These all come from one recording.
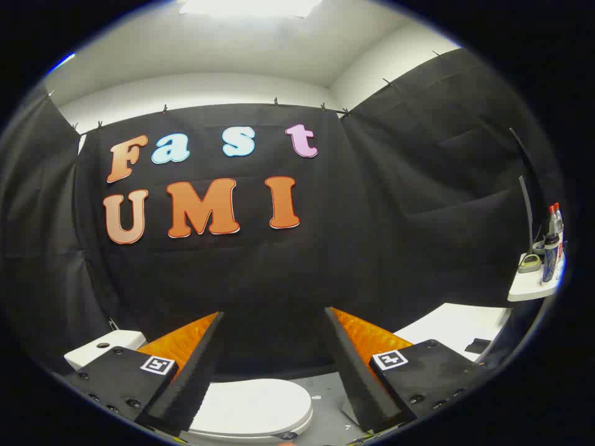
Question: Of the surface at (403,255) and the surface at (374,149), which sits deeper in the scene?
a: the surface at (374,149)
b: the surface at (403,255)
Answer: a

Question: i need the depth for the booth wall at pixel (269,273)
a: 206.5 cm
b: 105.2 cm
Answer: b

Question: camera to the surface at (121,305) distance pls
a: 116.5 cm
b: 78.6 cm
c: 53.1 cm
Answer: b

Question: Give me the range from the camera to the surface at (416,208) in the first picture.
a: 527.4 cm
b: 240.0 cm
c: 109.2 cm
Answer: c

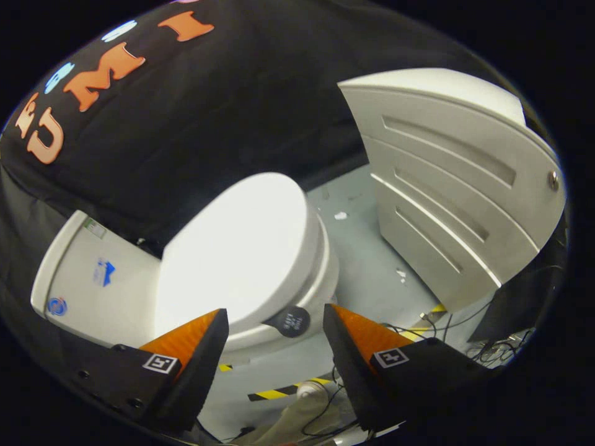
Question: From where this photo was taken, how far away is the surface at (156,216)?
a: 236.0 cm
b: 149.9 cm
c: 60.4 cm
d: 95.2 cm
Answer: d

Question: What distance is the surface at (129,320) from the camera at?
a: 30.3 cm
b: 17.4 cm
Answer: a

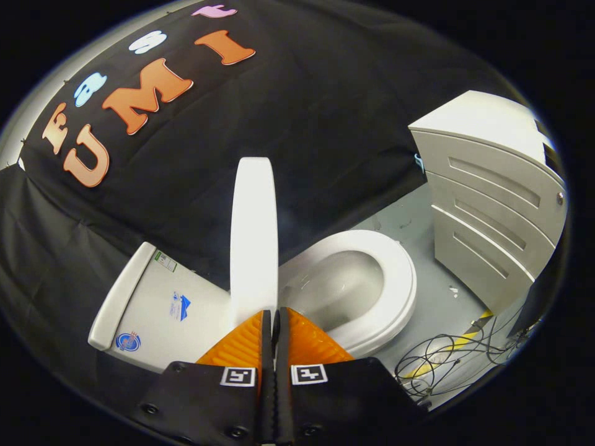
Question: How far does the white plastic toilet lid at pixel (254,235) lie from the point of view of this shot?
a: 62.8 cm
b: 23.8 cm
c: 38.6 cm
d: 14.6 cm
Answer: d

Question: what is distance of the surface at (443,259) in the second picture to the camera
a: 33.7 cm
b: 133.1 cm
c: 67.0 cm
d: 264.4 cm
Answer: a

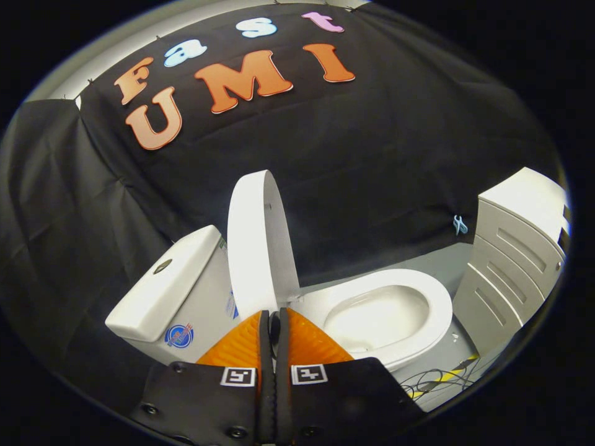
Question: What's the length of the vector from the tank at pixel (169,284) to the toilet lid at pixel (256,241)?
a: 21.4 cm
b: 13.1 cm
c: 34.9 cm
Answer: a

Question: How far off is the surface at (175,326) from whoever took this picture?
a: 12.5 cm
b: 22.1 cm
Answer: b

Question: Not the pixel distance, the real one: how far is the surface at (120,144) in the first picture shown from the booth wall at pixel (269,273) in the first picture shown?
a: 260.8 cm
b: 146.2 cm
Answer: b

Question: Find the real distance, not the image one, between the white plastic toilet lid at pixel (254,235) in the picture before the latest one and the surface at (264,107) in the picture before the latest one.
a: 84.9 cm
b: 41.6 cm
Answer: a

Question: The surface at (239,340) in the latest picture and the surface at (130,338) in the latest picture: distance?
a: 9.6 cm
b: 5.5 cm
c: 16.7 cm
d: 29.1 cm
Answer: d

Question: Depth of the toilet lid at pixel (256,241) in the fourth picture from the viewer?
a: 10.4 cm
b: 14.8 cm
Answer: b

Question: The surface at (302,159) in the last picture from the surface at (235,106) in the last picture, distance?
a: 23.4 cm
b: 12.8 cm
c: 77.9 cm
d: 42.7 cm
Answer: d

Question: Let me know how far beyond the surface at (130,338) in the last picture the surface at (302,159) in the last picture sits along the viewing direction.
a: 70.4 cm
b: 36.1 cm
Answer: a

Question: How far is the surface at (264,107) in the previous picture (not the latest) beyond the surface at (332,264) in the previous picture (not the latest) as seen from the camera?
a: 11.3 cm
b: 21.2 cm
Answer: b

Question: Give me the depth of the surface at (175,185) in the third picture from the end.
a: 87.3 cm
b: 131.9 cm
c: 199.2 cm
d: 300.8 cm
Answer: a

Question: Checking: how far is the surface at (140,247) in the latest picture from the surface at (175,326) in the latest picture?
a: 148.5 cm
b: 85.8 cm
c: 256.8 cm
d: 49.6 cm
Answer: b

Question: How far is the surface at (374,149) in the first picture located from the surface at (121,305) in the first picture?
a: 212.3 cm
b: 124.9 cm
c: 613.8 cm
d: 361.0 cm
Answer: a

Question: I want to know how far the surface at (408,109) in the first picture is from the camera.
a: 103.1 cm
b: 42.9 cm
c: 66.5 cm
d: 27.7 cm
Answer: a

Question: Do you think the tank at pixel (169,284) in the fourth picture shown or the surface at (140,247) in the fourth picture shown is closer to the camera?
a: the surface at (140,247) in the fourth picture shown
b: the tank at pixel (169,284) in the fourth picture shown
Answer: b

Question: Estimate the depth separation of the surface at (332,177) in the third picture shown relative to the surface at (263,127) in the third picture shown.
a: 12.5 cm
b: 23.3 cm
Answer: b

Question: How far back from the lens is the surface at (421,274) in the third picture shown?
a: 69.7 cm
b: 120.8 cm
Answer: a

